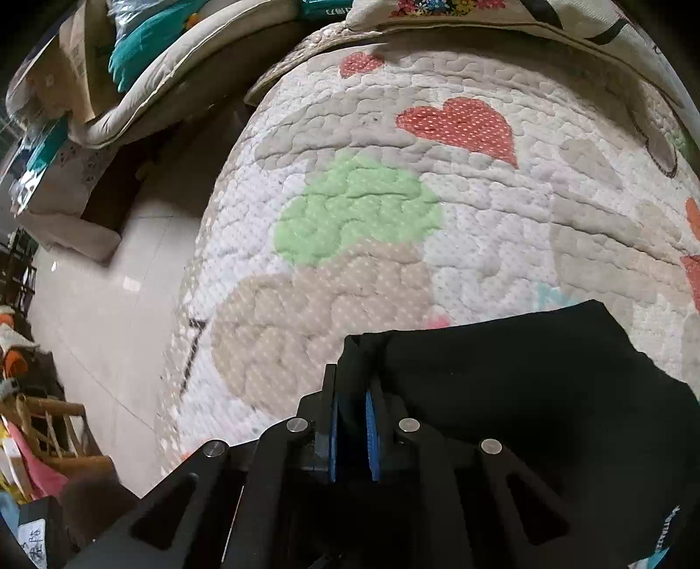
Input: Which one is closer to the lens, the spot at [116, 287] or the spot at [267, 208], in this image?
Output: The spot at [267, 208]
Input: How much more distant from the viewpoint is the spot at [325, 347] than the spot at [487, 395]? Roughly is fine.
Output: 3 centimeters
Input: Taking depth into account, what's the distance between the spot at [272, 152] and the spot at [267, 208]? Roughly is fine.
Output: 6 centimeters
Input: Estimate depth: the spot at [272, 152]. Roughly is fine.
Output: 18 centimeters
Input: Could you work out the distance between the spot at [501, 236] and the spot at [487, 395]? Roughly is fine.
Output: 9 centimeters
Input: Please report the distance between the lens and the spot at [501, 236]. Roughly is fine.
Output: 14 centimeters
